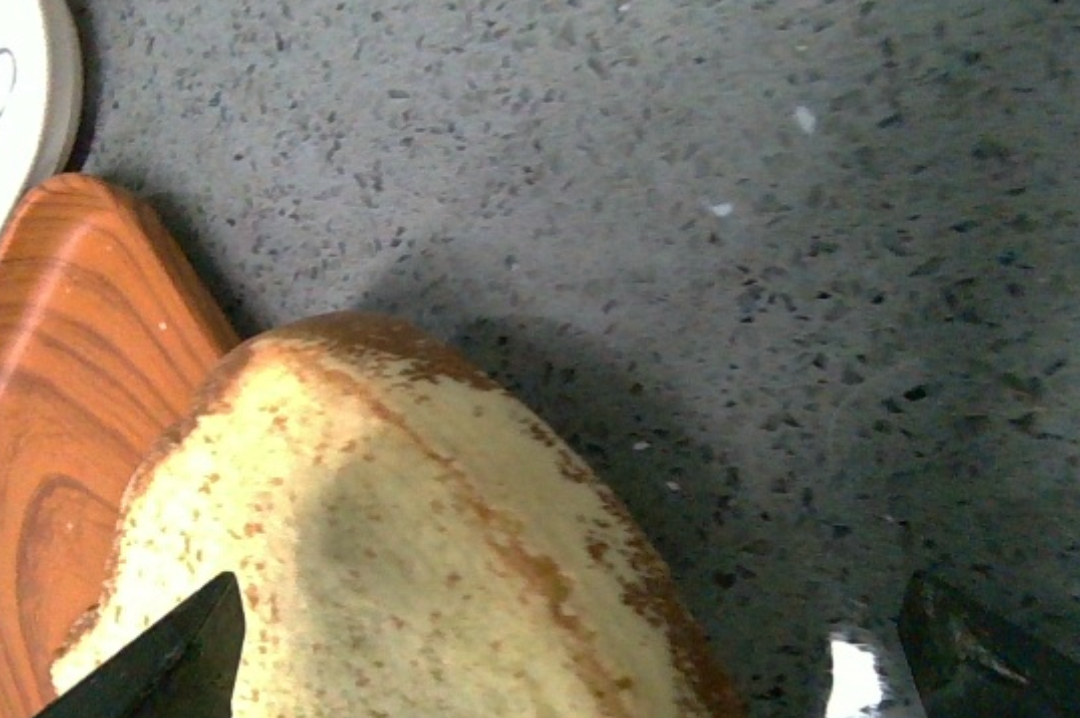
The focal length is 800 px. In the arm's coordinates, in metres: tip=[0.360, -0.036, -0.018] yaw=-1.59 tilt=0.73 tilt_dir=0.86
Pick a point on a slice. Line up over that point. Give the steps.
Slice: pixel (480, 694)
Going straight down, the gripper lands at: (551, 591)
Offset right in the picture ≈ -0.004 m
Offset up in the picture ≈ -0.011 m
Picture right, in the arm's axes = (cos(yaw), sin(yaw)) = (cos(-1.59), sin(-1.59)) = (-0.019, -1.000)
Picture up, in the arm's axes = (-sin(yaw), cos(yaw)) = (1.000, -0.019)
Move = offset right * picture right + offset up * picture up = -0.004 * (-0.019, -1.000) + (-0.011) * (1.000, -0.019) = (-0.011, 0.004) m
Target = tip + move = (0.360, -0.036) + (-0.011, 0.004) = (0.349, -0.032) m
Distance to move = sqrt((-0.011)^2 + 0.004^2) = 0.012 m
Lined up before the move (within 0.02 m)? 0.012 < 0.02, so yes
